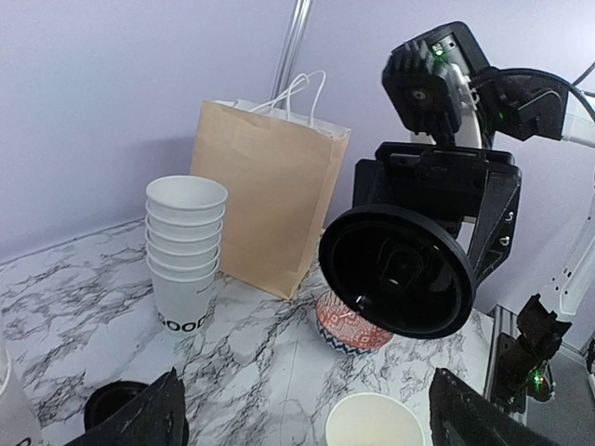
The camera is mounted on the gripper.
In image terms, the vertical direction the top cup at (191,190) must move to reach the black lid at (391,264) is down.
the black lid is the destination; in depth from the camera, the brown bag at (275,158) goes closer
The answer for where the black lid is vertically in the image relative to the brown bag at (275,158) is down.
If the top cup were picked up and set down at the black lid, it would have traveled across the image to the right.
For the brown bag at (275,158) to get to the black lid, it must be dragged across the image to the right.
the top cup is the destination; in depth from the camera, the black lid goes farther
